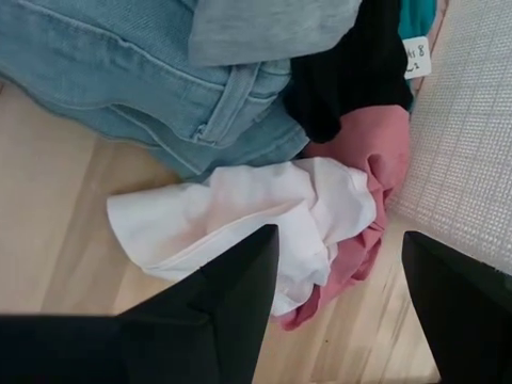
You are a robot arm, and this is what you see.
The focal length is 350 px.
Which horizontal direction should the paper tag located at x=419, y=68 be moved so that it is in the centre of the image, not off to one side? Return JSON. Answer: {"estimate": "left"}
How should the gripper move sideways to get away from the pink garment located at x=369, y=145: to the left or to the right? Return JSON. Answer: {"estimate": "left"}
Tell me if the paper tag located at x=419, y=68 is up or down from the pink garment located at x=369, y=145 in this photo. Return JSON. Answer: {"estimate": "up"}
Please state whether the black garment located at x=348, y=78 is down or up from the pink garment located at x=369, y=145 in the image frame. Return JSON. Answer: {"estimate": "up"}
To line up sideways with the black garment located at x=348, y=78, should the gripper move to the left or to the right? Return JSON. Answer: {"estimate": "right"}
